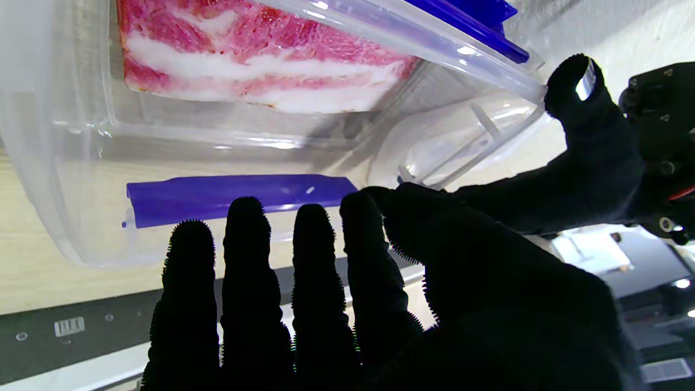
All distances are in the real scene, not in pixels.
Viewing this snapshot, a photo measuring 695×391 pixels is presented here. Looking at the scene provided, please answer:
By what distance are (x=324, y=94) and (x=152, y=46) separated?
0.301 ft

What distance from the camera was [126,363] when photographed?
34.8cm

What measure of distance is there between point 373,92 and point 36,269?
0.303 m

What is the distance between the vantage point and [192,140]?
17.6 cm

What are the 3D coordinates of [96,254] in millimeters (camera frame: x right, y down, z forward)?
(-207, 49, 253)

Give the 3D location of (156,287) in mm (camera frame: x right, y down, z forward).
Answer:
(-238, 119, 389)

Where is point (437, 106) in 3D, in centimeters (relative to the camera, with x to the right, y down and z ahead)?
(8.3, -7.5, 24.4)

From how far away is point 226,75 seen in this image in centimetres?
14.4

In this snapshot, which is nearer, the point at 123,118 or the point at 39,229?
the point at 123,118

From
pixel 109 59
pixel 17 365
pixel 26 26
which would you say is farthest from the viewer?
pixel 17 365

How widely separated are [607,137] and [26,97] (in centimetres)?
25.4

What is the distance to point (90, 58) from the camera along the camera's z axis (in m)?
0.115

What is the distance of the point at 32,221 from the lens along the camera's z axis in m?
0.185

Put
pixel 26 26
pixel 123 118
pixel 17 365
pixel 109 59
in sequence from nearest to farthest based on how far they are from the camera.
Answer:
pixel 26 26, pixel 109 59, pixel 123 118, pixel 17 365

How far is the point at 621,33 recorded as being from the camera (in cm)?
24.7

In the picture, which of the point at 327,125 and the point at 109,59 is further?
the point at 327,125

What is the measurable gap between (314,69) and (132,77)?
8.5 cm

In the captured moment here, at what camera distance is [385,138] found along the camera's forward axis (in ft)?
0.845

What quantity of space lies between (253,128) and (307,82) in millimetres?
45

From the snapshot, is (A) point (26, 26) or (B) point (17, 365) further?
(B) point (17, 365)

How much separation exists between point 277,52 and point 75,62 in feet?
0.265

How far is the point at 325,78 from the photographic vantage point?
17.0cm

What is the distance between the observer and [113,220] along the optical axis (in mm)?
217
